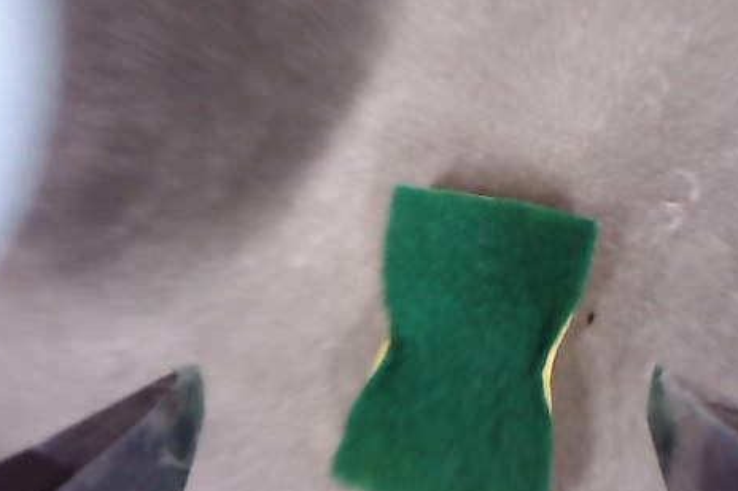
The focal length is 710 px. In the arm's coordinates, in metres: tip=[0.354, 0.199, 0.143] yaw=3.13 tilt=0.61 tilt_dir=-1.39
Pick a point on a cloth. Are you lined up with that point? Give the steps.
Cloth: pixel (471, 361)
Spot straight below the gripper: (464, 396)
Offset right in the picture ≈ 0.003 m
Offset up in the picture ≈ 0.010 m
Picture right, in the arm's axes = (cos(yaw), sin(yaw)) = (cos(3.13), sin(3.13)) = (-1.000, 0.012)
Picture up, in the arm's axes = (-sin(yaw), cos(yaw)) = (-0.012, -1.000)
Move = offset right * picture right + offset up * picture up = 0.003 * (-1.000, 0.012) + 0.010 * (-0.012, -1.000) = (-0.003, -0.010) m
Goal = tip + move = (0.354, 0.199) + (-0.003, -0.010) = (0.351, 0.189) m
Distance to move = sqrt((-0.003)^2 + (-0.010)^2) = 0.010 m
Lined up (within 0.02 m)? 0.010 < 0.02, so yes
